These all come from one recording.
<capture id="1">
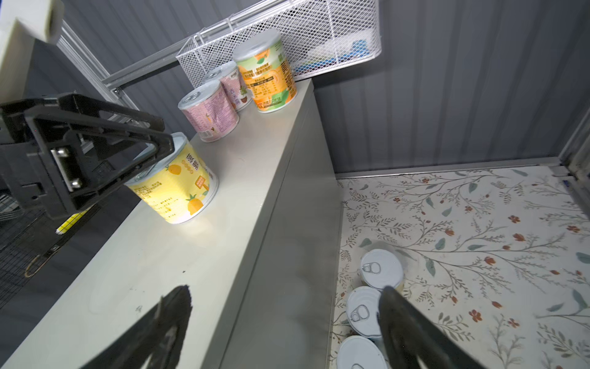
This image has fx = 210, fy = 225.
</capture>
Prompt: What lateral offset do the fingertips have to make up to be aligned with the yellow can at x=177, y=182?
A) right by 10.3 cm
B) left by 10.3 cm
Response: B

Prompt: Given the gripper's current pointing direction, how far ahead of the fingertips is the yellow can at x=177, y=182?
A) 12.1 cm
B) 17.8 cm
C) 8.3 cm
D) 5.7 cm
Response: A

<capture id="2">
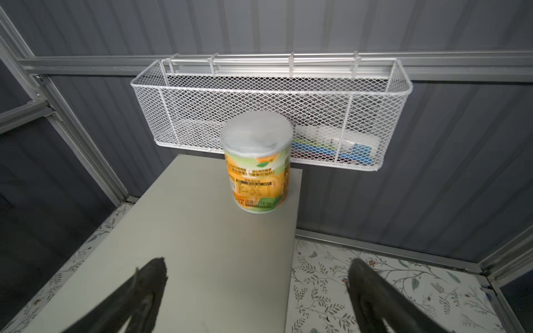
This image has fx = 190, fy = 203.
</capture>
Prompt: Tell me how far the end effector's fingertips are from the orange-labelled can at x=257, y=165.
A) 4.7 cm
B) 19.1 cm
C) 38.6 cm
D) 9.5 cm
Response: D

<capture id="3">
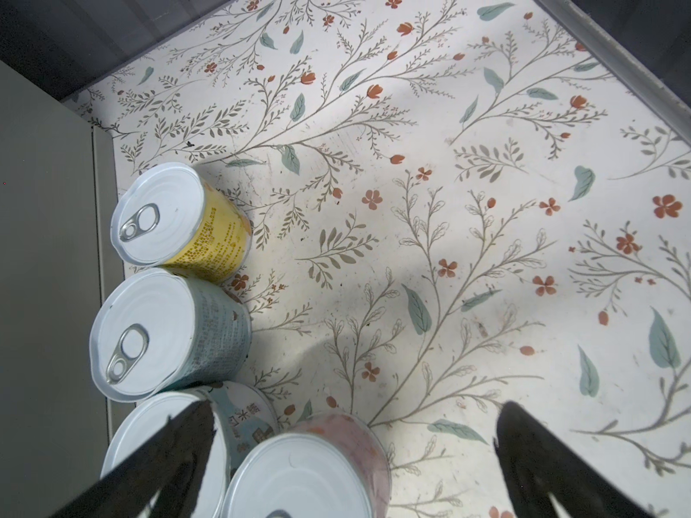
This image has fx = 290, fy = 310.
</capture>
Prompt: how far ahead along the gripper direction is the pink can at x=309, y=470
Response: 1.8 cm

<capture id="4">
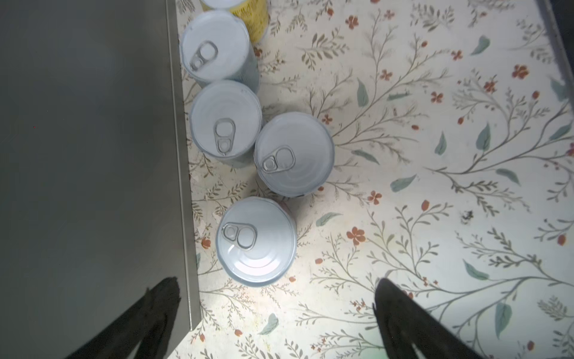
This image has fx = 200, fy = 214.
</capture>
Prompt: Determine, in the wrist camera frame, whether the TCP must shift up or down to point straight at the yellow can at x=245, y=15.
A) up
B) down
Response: A

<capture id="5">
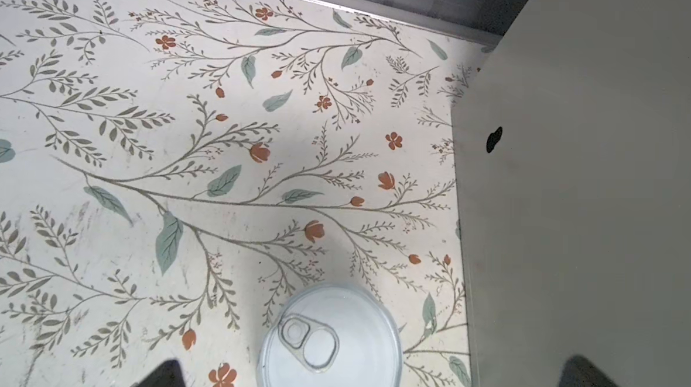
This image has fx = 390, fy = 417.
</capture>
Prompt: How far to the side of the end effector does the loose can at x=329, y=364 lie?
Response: left by 2.0 cm

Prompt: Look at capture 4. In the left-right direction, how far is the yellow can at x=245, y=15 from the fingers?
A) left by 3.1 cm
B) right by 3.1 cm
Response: A

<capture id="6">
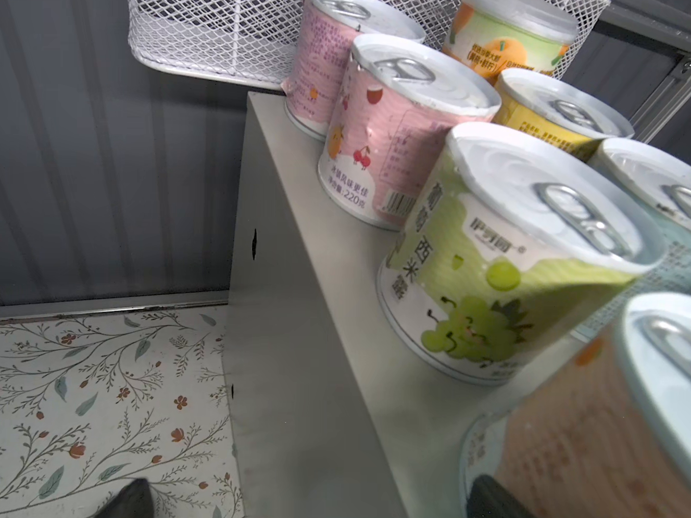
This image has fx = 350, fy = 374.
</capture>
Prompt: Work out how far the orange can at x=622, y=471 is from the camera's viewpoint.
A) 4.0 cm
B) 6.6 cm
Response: B

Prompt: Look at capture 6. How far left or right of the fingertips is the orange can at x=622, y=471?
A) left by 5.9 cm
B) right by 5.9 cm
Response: B

